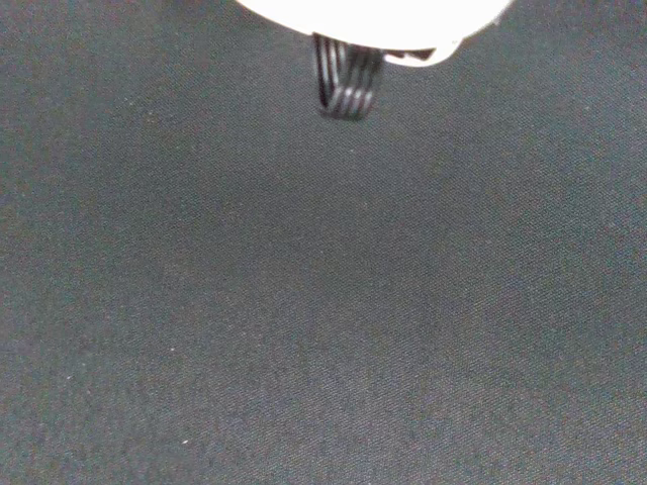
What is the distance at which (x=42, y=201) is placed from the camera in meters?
0.209

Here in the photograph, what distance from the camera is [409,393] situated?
7.45 inches

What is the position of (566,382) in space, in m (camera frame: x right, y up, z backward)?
(0.071, -0.041, -0.185)

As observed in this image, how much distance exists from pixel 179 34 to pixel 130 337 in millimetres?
103

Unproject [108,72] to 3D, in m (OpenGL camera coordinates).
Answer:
(-0.074, 0.058, -0.212)

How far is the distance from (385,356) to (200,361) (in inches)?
2.31

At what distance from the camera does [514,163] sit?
0.194m

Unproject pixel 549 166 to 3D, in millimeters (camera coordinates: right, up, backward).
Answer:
(69, 24, -193)

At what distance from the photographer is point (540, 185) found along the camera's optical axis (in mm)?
193

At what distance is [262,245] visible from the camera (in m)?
0.200

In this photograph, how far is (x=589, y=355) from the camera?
0.608ft

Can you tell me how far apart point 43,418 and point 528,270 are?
6.31 inches

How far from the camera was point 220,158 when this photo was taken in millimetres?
205

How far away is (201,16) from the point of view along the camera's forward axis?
0.210 m

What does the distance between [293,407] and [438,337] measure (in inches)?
1.96

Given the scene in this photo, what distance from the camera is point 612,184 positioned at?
0.191 metres

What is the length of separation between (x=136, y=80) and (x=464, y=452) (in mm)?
160

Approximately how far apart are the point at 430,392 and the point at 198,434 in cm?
7.3
